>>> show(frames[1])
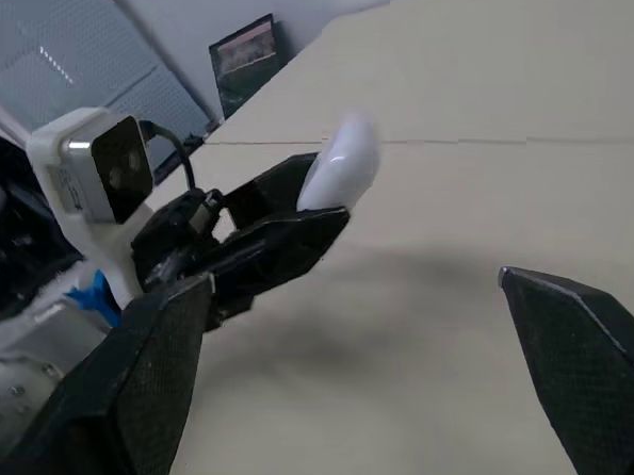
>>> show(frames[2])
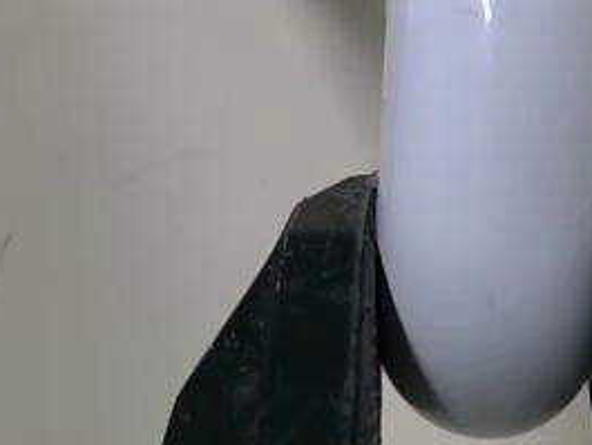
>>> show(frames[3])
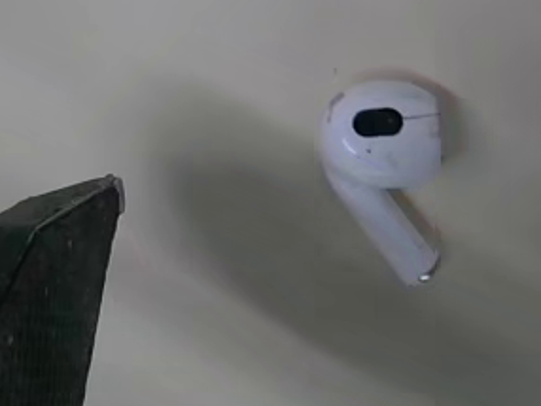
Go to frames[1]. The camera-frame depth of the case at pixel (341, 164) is 164 millimeters.
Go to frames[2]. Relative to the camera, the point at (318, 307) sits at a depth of 71 millimeters.
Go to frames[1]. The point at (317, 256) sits 169 millimeters from the camera.
